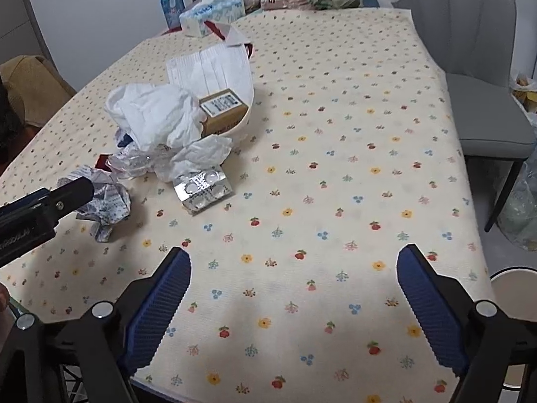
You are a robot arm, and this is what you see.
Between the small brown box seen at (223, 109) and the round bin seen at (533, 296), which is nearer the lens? small brown box
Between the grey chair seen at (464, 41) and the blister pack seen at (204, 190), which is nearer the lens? blister pack
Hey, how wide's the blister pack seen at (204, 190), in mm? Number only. 29
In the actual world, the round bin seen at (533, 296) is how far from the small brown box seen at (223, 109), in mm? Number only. 672
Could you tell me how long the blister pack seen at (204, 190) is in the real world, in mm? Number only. 42
